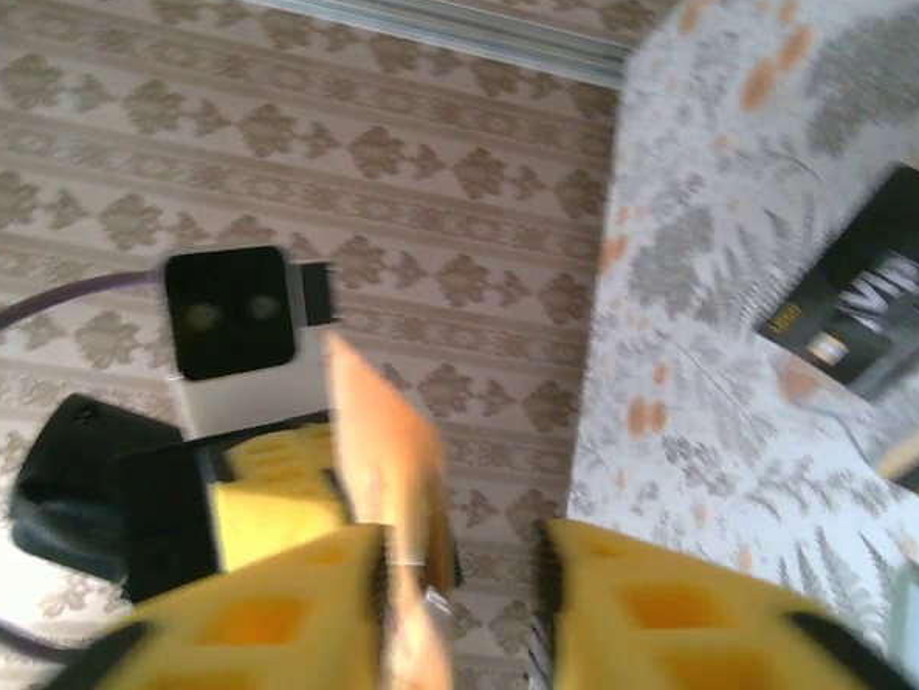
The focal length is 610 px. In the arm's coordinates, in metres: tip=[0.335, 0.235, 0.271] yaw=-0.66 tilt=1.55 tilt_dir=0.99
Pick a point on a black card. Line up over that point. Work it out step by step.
Black card: pixel (873, 303)
Where the gripper would land: right of the picture
Offset right in the picture ≈ 0.007 m (measured parallel to the ground, though from here the point appears left of the landing spot)
Offset up in the picture ≈ 0.132 m
Picture right, in the arm's axes = (cos(yaw), sin(yaw)) = (cos(-0.66), sin(-0.66)) = (0.790, -0.613)
Picture up, in the arm's axes = (-sin(yaw), cos(yaw)) = (0.613, 0.790)
Move = offset right · picture right + offset up · picture up = 0.007 · (0.790, -0.613) + 0.132 · (0.613, 0.790) = (0.086, 0.100) m
Target = tip + move = (0.335, 0.235) + (0.086, 0.100) = (0.421, 0.335) m
Length of the move = √(0.086² + 0.100²) = 0.132 m
Lined up before the move (within 0.02 m)? 0.132 ≥ 0.02, so no
